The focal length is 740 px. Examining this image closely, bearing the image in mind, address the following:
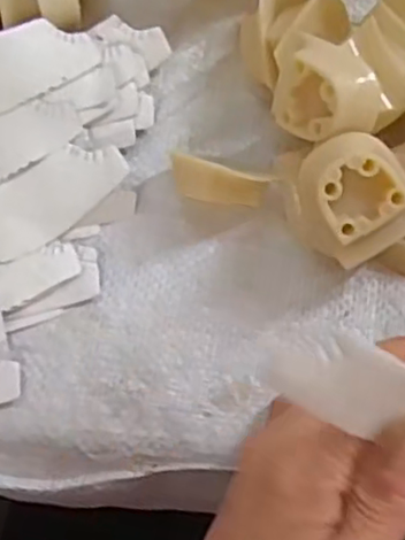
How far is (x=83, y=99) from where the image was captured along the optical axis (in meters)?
0.309

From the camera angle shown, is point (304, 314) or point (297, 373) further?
point (304, 314)

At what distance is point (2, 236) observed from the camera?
308 mm

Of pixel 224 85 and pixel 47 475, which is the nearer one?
pixel 47 475

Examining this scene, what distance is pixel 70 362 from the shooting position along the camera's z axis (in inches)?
11.90

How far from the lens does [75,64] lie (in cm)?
30.8

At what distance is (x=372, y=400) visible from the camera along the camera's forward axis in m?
0.204

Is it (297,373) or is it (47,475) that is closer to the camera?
(297,373)

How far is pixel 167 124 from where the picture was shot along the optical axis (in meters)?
0.332

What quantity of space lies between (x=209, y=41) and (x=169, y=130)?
4.9 cm

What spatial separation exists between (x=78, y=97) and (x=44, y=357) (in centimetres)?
10.9

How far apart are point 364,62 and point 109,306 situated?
0.142m

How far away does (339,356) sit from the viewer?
0.198 metres

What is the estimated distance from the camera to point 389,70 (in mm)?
280

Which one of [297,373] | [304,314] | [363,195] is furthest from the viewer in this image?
[304,314]

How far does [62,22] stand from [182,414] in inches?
6.90

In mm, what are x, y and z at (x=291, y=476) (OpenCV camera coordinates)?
(26, 60, 217)

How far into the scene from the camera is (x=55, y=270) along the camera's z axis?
0.306 meters

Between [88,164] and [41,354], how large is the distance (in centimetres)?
8.0

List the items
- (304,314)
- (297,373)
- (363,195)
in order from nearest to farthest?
1. (297,373)
2. (363,195)
3. (304,314)

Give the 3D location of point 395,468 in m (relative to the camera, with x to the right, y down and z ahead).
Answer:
(0.054, 0.055, 0.206)

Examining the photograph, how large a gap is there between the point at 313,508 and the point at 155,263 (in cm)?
13.5

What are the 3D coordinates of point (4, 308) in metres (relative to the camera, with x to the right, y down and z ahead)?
(-0.078, 0.015, 0.296)
